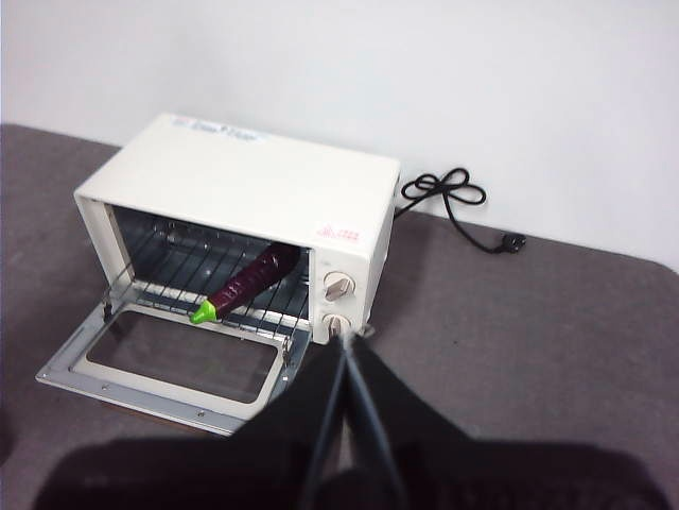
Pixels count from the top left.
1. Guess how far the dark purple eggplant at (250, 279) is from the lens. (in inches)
roughly 23.5 in
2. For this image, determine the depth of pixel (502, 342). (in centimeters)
roughly 70.6 cm
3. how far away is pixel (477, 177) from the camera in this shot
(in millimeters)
roughly 842 mm
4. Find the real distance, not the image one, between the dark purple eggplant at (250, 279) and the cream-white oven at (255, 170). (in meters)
roughly 0.141 m
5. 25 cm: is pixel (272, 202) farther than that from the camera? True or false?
true
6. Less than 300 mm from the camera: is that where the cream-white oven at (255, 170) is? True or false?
false
